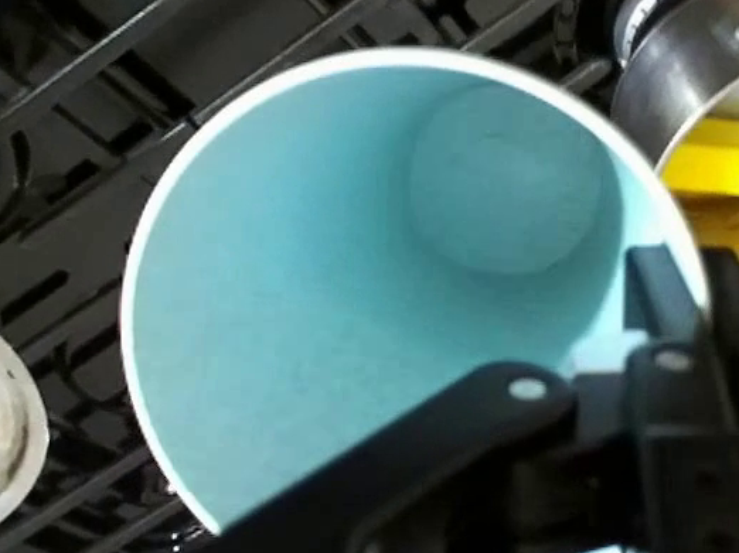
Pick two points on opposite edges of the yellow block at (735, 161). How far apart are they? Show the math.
Real size: about 3.7 cm
Endpoints: (734, 196), (737, 121)
Apparent size = sqrt((737 - 734)^2 + (196 - 121)^2) = 75 px
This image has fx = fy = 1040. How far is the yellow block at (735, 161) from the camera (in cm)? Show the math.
Depth = focal length * real size / apparent size = 1040 * 3.7 / 75 = 51.3 cm
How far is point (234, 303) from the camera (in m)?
0.201
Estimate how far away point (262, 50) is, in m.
0.463
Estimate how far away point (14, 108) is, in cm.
44.0
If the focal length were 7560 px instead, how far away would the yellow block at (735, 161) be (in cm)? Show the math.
Depth = focal length * real size / apparent size = 7560 * 3.7 / 75 = 373.0 cm
